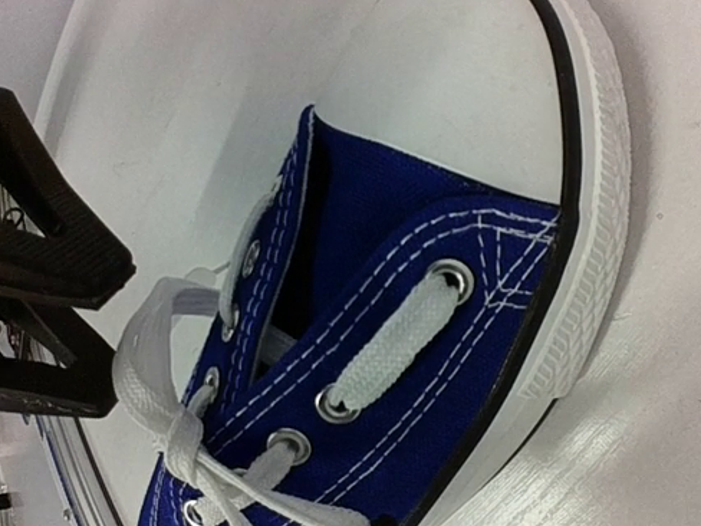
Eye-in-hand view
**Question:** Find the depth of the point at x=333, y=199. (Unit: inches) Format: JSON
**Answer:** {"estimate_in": 4.2}

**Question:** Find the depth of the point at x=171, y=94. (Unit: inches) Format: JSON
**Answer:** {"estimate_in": 10.2}

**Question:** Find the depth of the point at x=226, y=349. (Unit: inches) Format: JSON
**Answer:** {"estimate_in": 4.5}

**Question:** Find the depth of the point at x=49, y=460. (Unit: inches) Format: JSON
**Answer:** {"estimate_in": 15.2}

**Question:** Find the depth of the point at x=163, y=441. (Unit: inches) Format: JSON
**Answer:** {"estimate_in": 3.7}

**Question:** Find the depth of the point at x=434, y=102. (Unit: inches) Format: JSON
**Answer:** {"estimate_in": 3.6}

